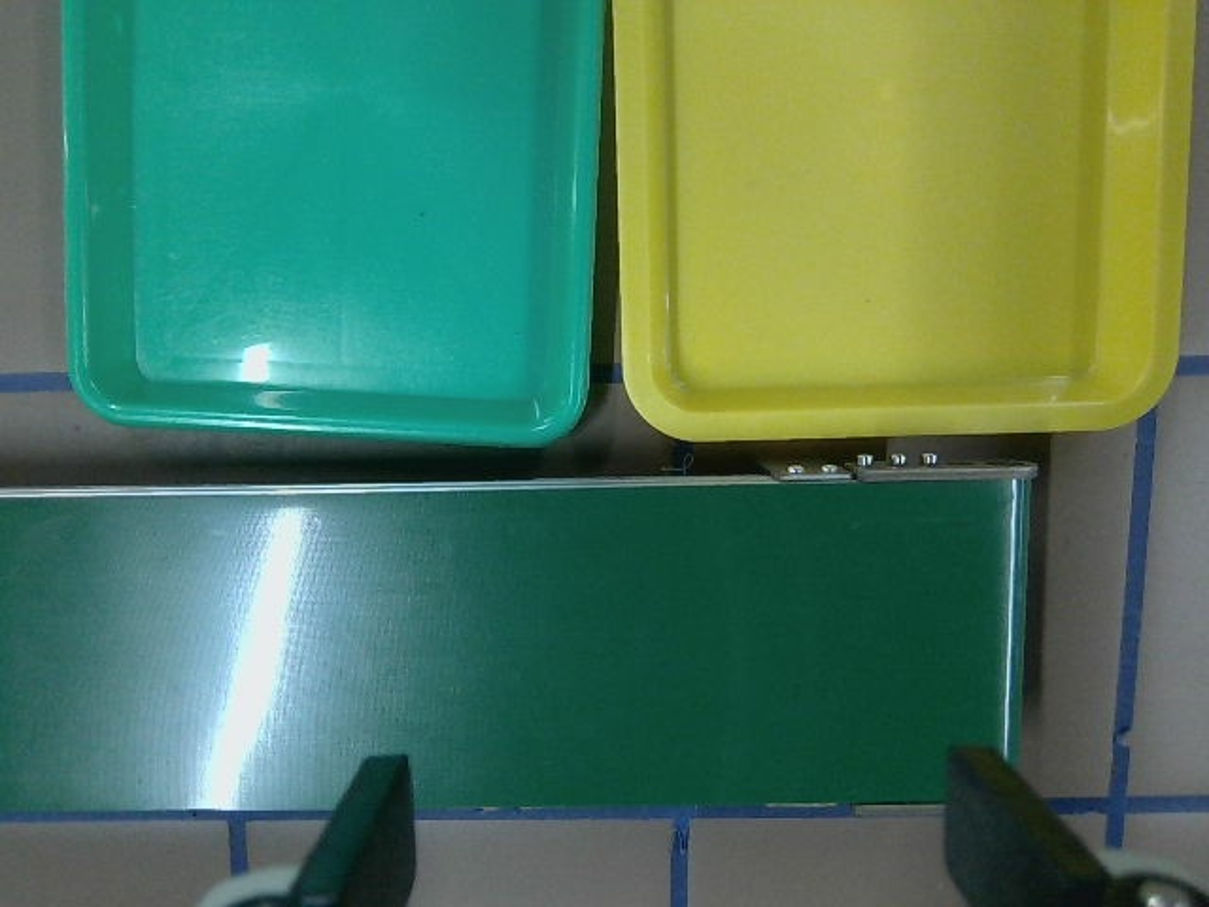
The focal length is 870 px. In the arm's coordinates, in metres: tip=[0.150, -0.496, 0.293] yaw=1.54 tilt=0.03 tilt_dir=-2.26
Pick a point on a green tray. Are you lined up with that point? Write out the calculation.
Green tray: pixel (333, 199)
Spot straight below the gripper: (648, 545)
Error right in the picture ~ -0.153 m
Error up in the picture ~ 0.165 m
Picture right, in the arm's axes = (cos(yaw), sin(yaw)) = (cos(1.54), sin(1.54)) = (0.031, 1.000)
Picture up, in the arm's axes = (-sin(yaw), cos(yaw)) = (-1.000, 0.031)
Move = error right * picture right + error up * picture up = -0.153 * (0.031, 1.000) + 0.165 * (-1.000, 0.031) = (-0.170, -0.148) m
New position = tip + move = (0.150, -0.496) + (-0.170, -0.148) = (-0.020, -0.644) m
Distance to move = sqrt((-0.170)**2 + (-0.148)**2) = 0.225 m
Lined up (within 0.02 m)? 0.225 >= 0.02, so no
